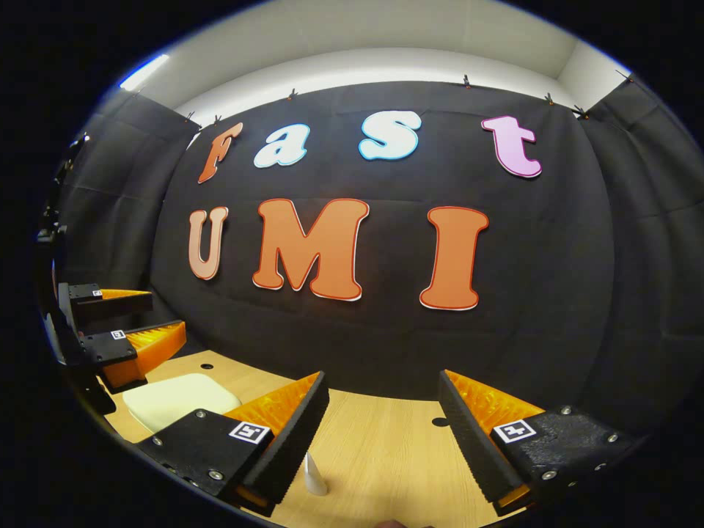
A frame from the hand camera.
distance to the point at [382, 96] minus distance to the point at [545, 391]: 19.2cm.
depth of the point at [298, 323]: 66.5cm.
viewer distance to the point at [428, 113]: 57.2cm.
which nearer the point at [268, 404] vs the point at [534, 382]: The point at [268, 404].
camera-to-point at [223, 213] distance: 74.0cm.
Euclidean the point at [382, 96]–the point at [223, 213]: 72.8cm.
